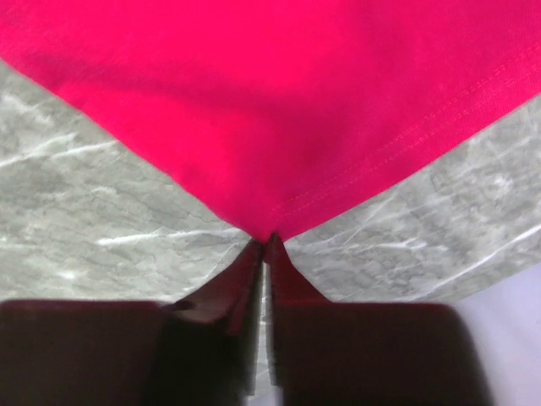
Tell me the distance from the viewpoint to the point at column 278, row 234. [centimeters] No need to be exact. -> 14 cm.
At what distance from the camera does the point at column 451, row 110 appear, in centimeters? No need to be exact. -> 12 cm.
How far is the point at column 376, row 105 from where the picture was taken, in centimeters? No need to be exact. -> 11 cm.
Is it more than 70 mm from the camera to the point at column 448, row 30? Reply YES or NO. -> YES.
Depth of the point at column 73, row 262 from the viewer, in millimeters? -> 141 mm.
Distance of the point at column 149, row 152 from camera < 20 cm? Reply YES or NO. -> YES.
